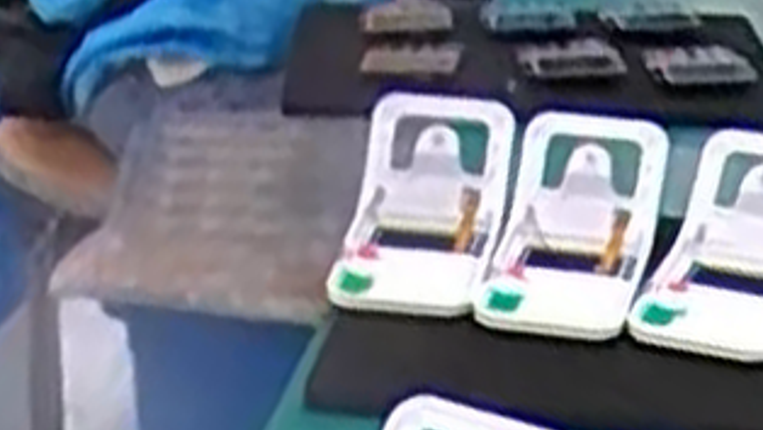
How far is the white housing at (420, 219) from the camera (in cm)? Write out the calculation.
Opposite edges: (456, 97), (398, 314)
Real size: about 11.7 cm
Apparent size = sqrt((456 - 398)^2 + (314 - 97)^2) = 225 px
Focal length: about 1820 px
Depth = focal length * real size / apparent size = 1820 * 11.7 / 225 = 94.6 cm
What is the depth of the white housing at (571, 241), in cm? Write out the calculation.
Opposite edges: (613, 117), (546, 337)
Real size: about 11.8 cm
Apparent size = sqrt((613 - 546)^2 + (337 - 117)^2) = 230 px
Depth = focal length * real size / apparent size = 1820 * 11.8 / 230 = 93.4 cm
